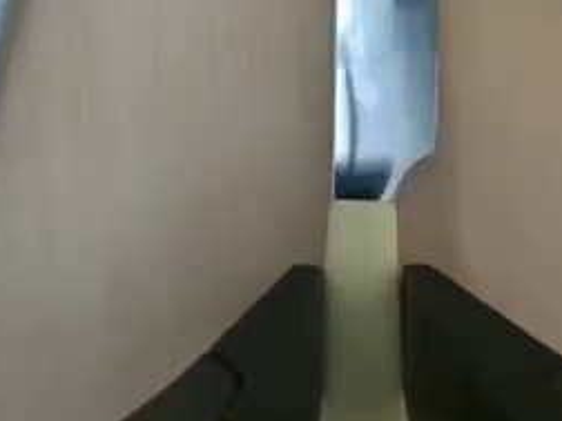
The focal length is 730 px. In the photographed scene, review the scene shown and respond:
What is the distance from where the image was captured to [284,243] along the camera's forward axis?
0.103 metres

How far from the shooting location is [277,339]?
0.255 feet

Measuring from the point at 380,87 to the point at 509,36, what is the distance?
0.022m

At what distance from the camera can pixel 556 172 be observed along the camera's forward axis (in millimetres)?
105

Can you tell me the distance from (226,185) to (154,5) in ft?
0.092

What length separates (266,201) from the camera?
103mm

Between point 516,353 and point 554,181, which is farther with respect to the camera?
point 554,181

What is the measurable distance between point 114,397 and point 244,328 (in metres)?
0.031

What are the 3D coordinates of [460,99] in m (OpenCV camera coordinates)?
(0.026, -0.016, 0.105)

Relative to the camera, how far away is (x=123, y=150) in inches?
4.03

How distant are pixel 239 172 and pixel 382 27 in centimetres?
2.9

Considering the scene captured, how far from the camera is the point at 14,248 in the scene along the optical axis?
0.101 m

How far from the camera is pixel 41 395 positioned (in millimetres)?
101

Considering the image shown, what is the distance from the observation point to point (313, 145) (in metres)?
0.104

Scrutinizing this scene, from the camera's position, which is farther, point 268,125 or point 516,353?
point 268,125

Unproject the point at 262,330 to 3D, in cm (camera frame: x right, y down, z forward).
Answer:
(-0.2, 1.3, 8.0)

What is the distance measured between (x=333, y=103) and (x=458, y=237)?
0.026 m

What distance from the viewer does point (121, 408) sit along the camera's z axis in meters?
0.101

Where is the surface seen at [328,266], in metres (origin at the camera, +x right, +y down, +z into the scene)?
(0.007, 0.008, 0.100)

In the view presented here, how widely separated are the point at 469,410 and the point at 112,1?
0.239 feet
